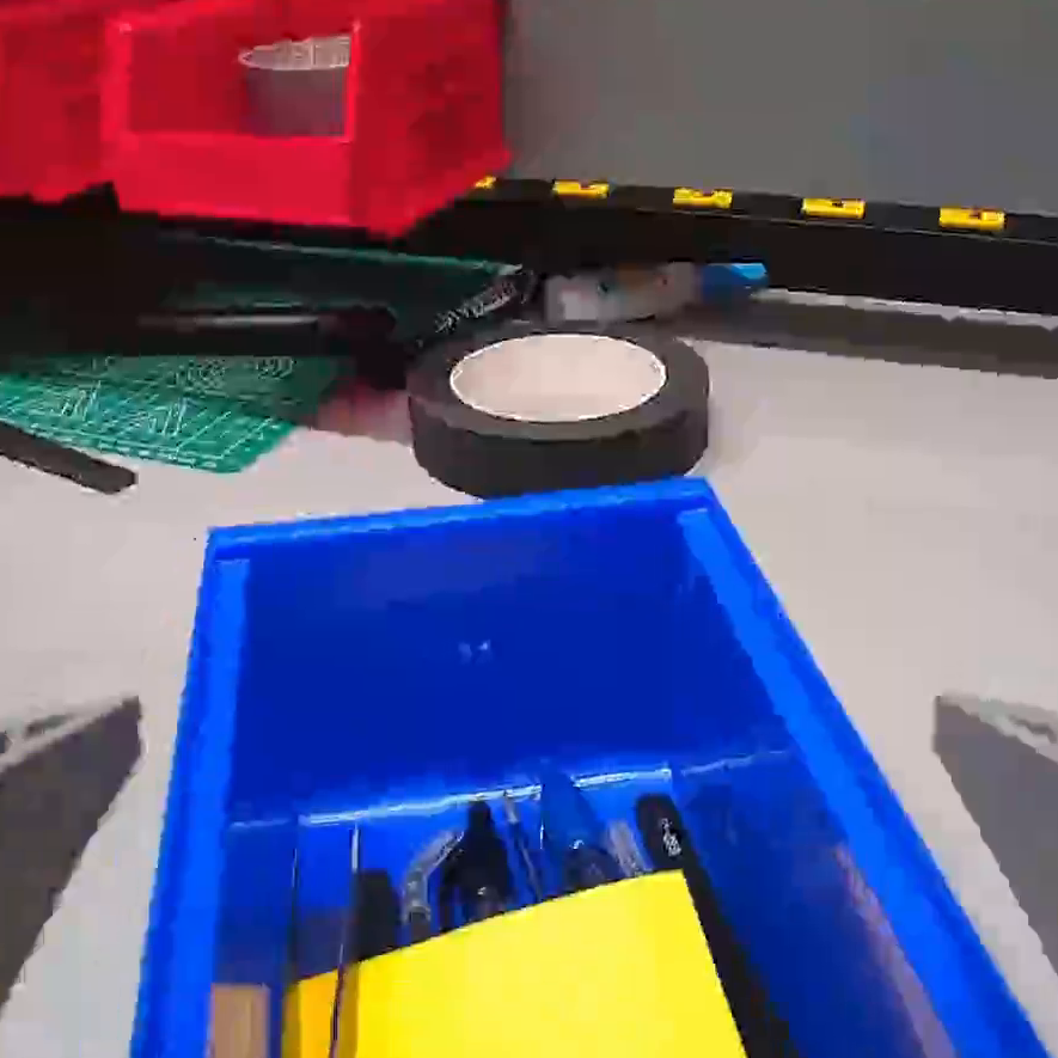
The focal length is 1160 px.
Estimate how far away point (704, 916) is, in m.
0.21
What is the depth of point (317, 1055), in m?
0.19
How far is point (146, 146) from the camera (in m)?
0.39
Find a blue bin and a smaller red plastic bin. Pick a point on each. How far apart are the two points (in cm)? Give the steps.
Blue bin: at (384, 668), depth ≈ 24.6 cm
Smaller red plastic bin: at (426, 34), depth ≈ 40.1 cm
Offset across the image ≈ 18.5 cm
Depth offset = 40.1 − 24.6 = 15.5 cm
Straight-line distance = √(offset across the image² + depth offset²) = √(18.5² + 15.5²) = 24.1 cm
